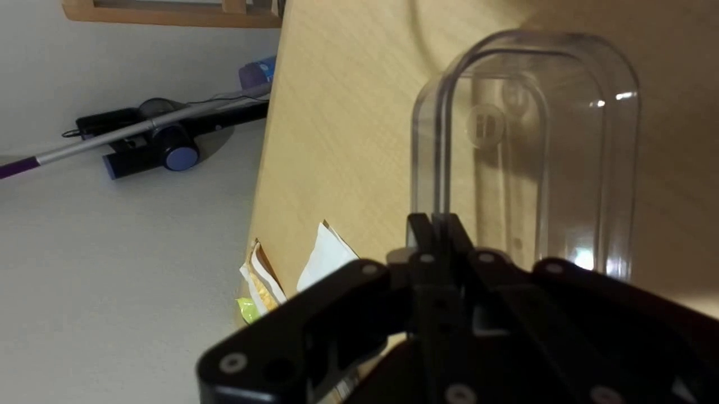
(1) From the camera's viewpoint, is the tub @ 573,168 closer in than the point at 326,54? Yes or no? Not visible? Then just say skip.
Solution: yes
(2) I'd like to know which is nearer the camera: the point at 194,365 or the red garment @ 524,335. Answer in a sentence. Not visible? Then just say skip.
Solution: skip
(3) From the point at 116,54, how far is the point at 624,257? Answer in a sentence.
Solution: I'd say 44.9 inches.
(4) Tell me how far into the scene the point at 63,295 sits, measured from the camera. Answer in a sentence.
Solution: The point at 63,295 sits about 33.5 inches away.
